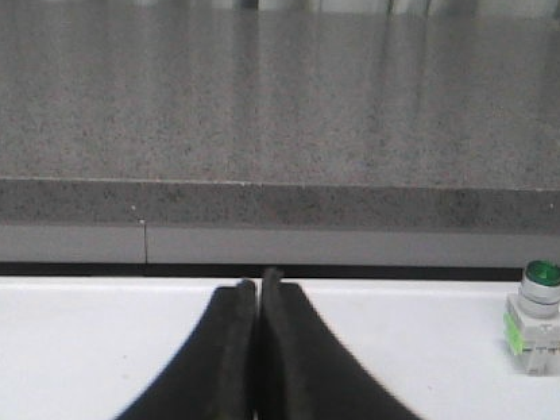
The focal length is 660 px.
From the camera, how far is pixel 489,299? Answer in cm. 56.6 cm.
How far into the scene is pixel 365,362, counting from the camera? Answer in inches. 19.4 in.
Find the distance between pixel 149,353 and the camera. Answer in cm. 48.8 cm.
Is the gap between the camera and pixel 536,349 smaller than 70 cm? Yes.
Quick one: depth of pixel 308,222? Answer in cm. 54.0 cm.
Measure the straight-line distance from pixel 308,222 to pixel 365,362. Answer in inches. 4.6 in.
